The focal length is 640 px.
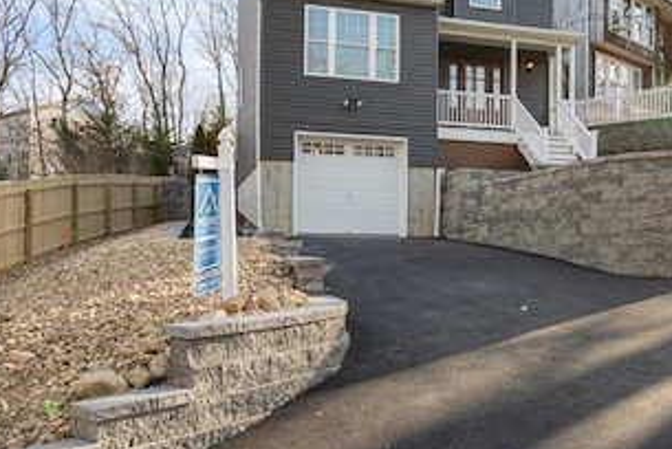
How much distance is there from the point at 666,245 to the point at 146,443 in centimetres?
800

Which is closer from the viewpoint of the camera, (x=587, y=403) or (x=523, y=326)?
(x=587, y=403)

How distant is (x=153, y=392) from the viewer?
3.92 m

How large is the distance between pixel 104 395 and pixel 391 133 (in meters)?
11.3

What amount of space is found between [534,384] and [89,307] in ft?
13.2

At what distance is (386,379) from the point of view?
4.96 metres

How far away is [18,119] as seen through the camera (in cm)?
3882

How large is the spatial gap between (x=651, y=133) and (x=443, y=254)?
32.8 feet

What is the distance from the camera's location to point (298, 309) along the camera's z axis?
4.88m

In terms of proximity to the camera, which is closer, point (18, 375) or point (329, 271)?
point (18, 375)

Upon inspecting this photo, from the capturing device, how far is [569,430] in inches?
159

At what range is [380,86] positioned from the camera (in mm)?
14557

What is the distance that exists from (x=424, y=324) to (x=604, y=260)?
459 centimetres

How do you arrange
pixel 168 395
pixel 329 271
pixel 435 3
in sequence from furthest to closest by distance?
pixel 435 3 → pixel 329 271 → pixel 168 395

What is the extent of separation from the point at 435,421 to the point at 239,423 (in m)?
1.31

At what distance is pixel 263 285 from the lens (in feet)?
20.9

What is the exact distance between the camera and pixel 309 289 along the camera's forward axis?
6.68m

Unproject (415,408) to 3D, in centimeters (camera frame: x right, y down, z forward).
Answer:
(58, 131, 446)

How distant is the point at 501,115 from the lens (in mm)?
16222

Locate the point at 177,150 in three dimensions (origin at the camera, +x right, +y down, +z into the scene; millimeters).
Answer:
(-5212, -2460, 22087)

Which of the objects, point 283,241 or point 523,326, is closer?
point 523,326

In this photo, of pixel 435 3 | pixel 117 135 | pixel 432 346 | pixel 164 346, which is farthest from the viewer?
pixel 117 135

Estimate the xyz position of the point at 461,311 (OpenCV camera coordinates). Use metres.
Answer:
(1.40, 0.96, 6.89)
